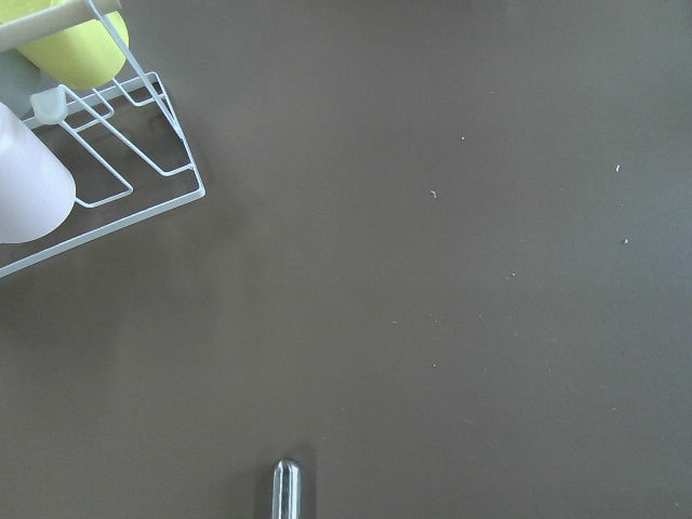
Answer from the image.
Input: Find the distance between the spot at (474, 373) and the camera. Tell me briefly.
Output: Around 0.427m.
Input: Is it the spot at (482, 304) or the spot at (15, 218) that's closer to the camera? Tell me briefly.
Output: The spot at (15, 218).
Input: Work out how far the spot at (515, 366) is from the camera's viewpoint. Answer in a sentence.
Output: Its depth is about 0.429m.
